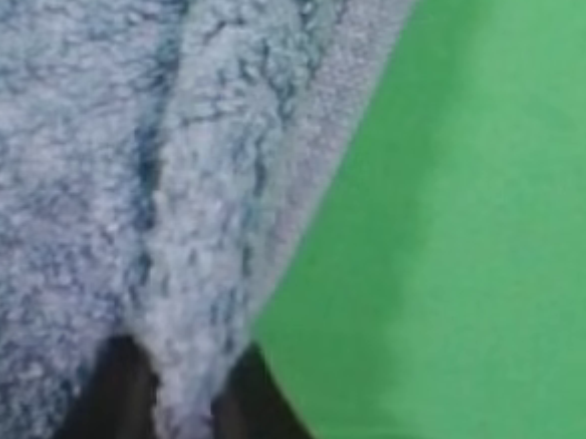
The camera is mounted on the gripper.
Question: Calculate the distance from the spot at pixel (462, 333) to the spot at pixel (99, 47).
A: 5.3 cm
B: 10.0 cm
C: 18.6 cm
Answer: A

Question: What's the distance between the spot at pixel (446, 87) and the spot at pixel (560, 227)?
A: 2.0 cm
B: 5.7 cm
C: 3.4 cm
Answer: A

Question: How far from the camera would you say the spot at pixel (446, 87) is?
A: 29.0 cm
B: 61.5 cm
C: 13.7 cm
D: 130.1 cm
Answer: C

Question: What's the range from the camera to the spot at pixel (3, 121)?
A: 3.2 cm
B: 8.8 cm
C: 14.4 cm
D: 5.3 cm
Answer: C

Question: How much distance lies between the spot at pixel (408, 147) and the spot at pixel (3, 121), point to point?
A: 7.6 cm
B: 4.8 cm
Answer: B

Question: From the camera, how far is the spot at pixel (99, 47)?
A: 7.8 cm
B: 14.3 cm
Answer: B

Question: What is the distance between the camera and the spot at pixel (462, 333)?
A: 14.0 cm
B: 24.3 cm
C: 8.1 cm
Answer: A

